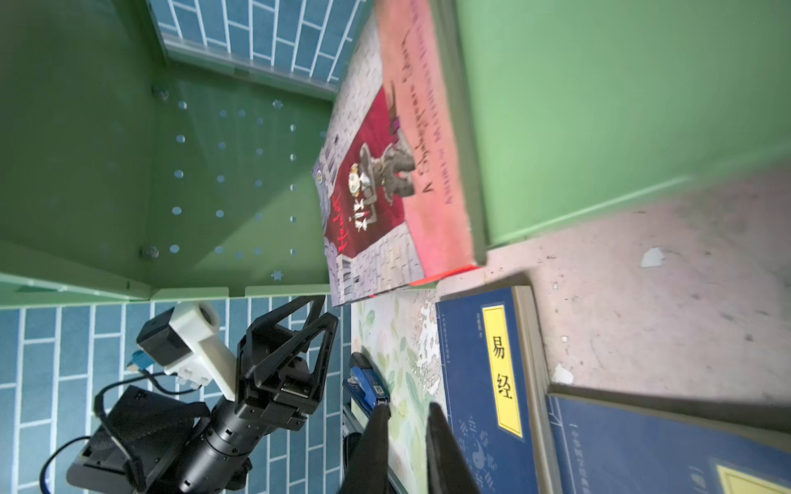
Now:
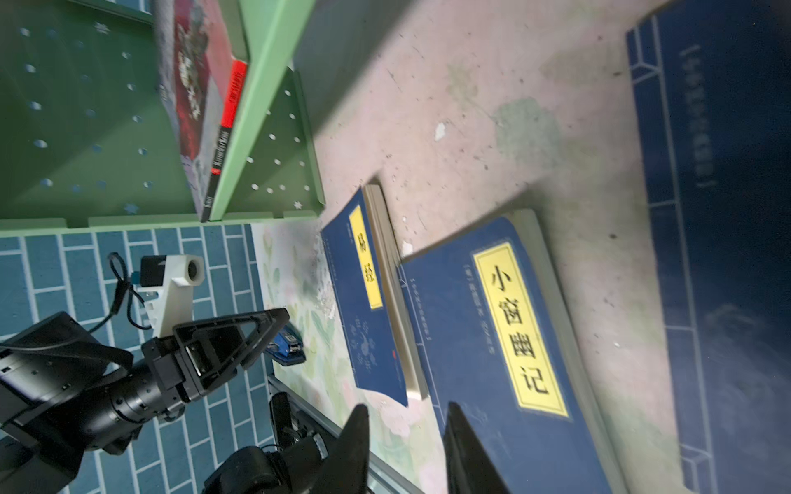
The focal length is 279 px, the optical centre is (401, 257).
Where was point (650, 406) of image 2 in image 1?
out of view
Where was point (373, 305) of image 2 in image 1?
[504, 425]
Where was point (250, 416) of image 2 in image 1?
[323, 443]
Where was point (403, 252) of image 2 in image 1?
[556, 377]
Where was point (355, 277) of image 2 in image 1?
[479, 377]
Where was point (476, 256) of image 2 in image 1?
[723, 469]
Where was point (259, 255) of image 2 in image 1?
hidden
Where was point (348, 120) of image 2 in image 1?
hidden
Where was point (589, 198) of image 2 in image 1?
out of view
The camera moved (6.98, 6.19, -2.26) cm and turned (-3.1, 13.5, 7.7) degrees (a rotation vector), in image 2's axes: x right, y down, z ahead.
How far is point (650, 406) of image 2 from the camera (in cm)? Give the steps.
Same point in image 1: out of view, so can't triangulate
Depth by eye ≈ 13.4 cm
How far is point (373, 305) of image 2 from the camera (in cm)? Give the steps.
Same point in image 1: (504, 425)
Lens distortion: small, but non-square pixels can throw off triangulation
Depth by eye ≈ 26.9 cm
